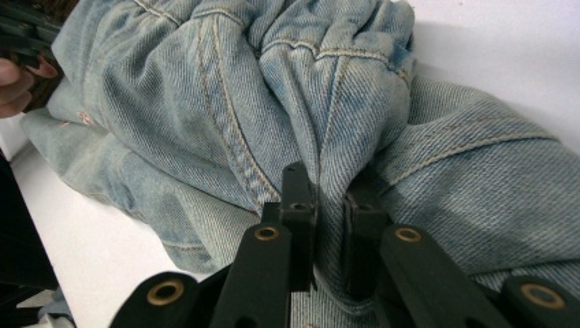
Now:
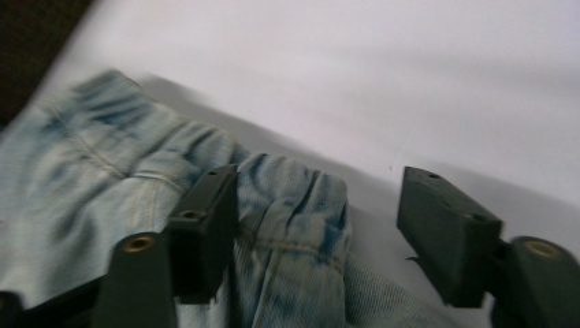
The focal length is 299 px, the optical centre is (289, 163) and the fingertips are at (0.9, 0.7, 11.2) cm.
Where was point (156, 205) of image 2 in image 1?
[220, 38]
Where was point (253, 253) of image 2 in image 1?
[318, 63]
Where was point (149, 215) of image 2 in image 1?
[216, 49]
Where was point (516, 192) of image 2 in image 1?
out of view
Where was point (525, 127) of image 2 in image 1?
out of view
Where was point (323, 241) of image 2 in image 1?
[392, 53]
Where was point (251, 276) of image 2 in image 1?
[318, 82]
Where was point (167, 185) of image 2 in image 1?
[226, 17]
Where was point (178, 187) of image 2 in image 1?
[237, 20]
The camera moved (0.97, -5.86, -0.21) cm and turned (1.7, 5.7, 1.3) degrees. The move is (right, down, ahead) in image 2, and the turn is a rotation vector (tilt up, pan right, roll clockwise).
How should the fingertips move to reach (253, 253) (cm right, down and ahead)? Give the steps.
In image 1: (318, 63)
Lens distortion: small
Without the rotation = (318, 63) rotated by (-1.7, -5.7, -1.3) degrees = (286, 73)
Disparity in y = 73 - 253 = -180 px
Pixels from centre = 73 - 163 = -90 px
Depth = (focal length × move down - pixels from centre × move ahead) / disparity = (299 × (-5.86) - (-90) × (-0.21)) / (-180) = (-1752.14 - 18.9) / (-180) = -1771.04 / (-180) = 9.8 cm
Right of the camera = (x - centre x) × depth / focal length = (253 - 289) × 9.8 / 299 = -1.2 cm
Down from the camera = (y - centre y) × depth / focal length = (253 - 163) × 9.8 / 299 = 2.9 cm
Offset = (right, down, depth) - fingertips = (-1.2, 2.9, 9.8) - (0.9, 0.7, 11.2) = (-2.1, 2.2, -1.4) cm
Between the fingers? maybe
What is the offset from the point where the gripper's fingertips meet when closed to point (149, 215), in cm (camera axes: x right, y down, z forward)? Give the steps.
In image 1: (216, 49)
Lens distortion: small
Without the rotation = (216, 49) rotated by (-1.7, -5.7, -1.3) degrees = (182, 58)
Disparity in y = 58 - 215 = -157 px
Pixels from centre = 58 - 163 = -105 px
Depth = (focal length × move down - pixels from centre × move ahead) / disparity = (299 × (-5.86) - (-105) × (-0.21)) / (-157) = (-1752.14 - 22.05) / (-157) = -1774.19 / (-157) = 11.3 cm
Right of the camera = (x - centre x) × depth / focal length = (149 - 289) × 11.3 / 299 = -5.3 cm
Down from the camera = (y - centre y) × depth / focal length = (215 - 163) × 11.3 / 299 = 2.0 cm
Offset = (right, down, depth) - fingertips = (-5.3, 2.0, 11.3) - (0.9, 0.7, 11.2) = (-6.2, 1.3, 0.1) cm
Between the fingers? no
